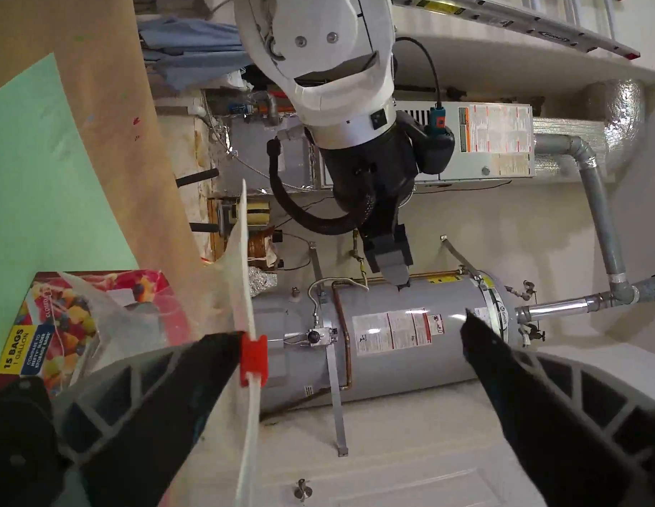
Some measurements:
[request] Out of the point at column 141, row 198 and the point at column 447, row 9, which is closer in?
[reply] the point at column 141, row 198
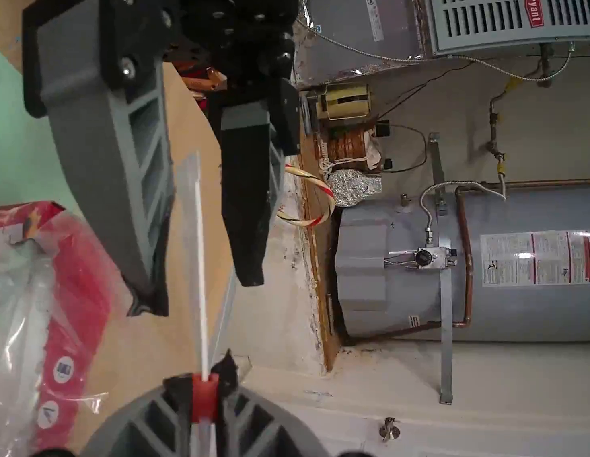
[request] Out of the point at column 389, row 456 and the point at column 469, row 330, which is closer in?
[reply] the point at column 389, row 456
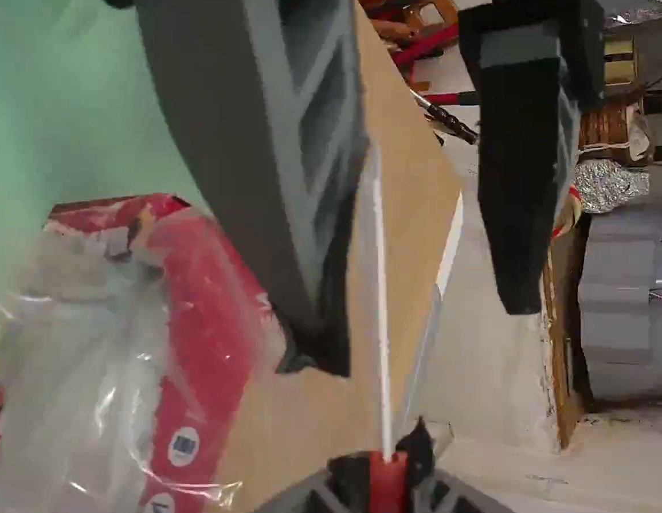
[request] Out of the crinkled bag near column 70, row 444 and the point at column 474, row 167, which is closer in?
[reply] the crinkled bag near column 70, row 444
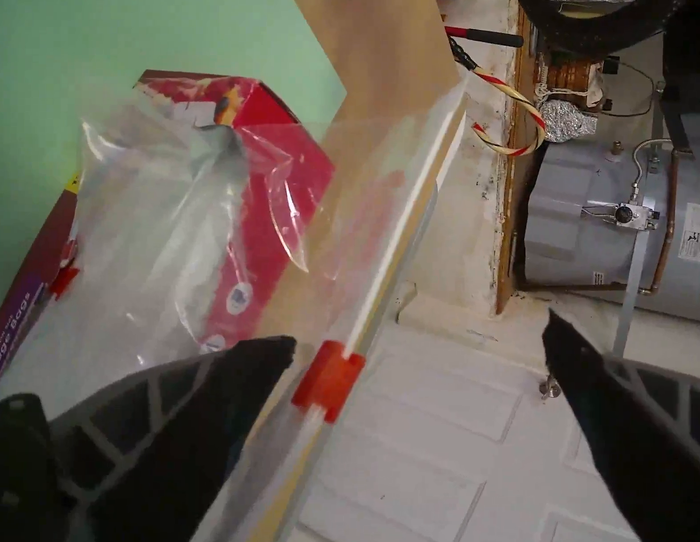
[request] Out of the ziplock bag near column 175, row 229 and the point at column 352, row 424, which is closer in?
[reply] the ziplock bag near column 175, row 229
